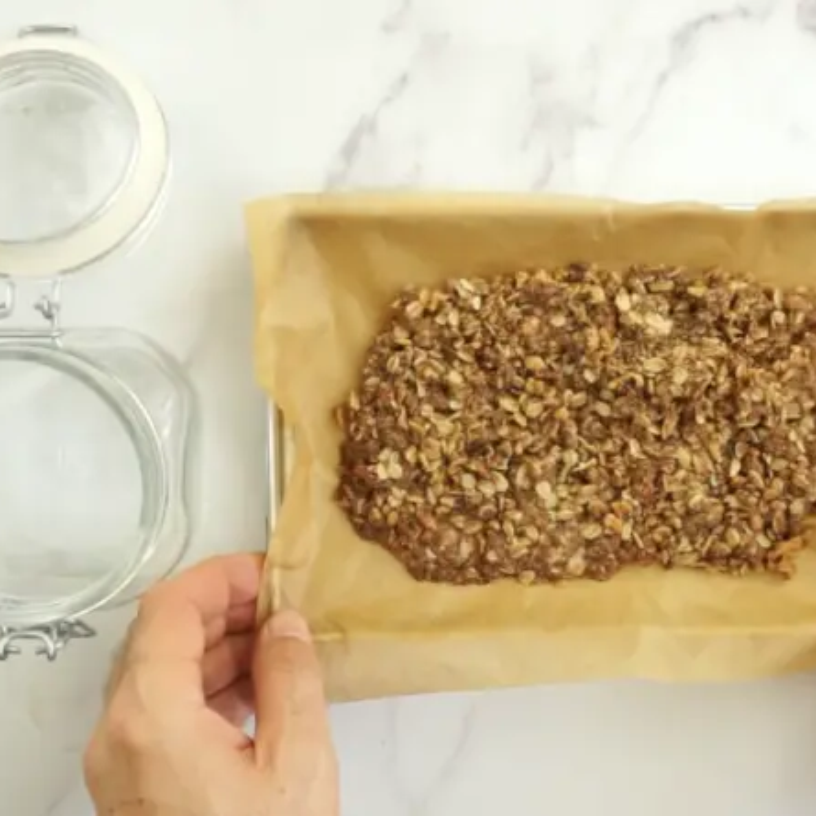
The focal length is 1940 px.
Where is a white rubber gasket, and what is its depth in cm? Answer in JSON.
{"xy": [50, 250], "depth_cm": 67.6}
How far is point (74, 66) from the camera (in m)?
0.691
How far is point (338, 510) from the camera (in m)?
0.729
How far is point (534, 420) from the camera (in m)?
0.726
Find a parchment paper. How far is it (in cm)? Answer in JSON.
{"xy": [631, 607], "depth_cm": 72.7}
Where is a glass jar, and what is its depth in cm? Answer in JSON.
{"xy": [39, 395], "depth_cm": 71.4}
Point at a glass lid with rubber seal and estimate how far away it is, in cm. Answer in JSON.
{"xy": [35, 158], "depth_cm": 70.7}
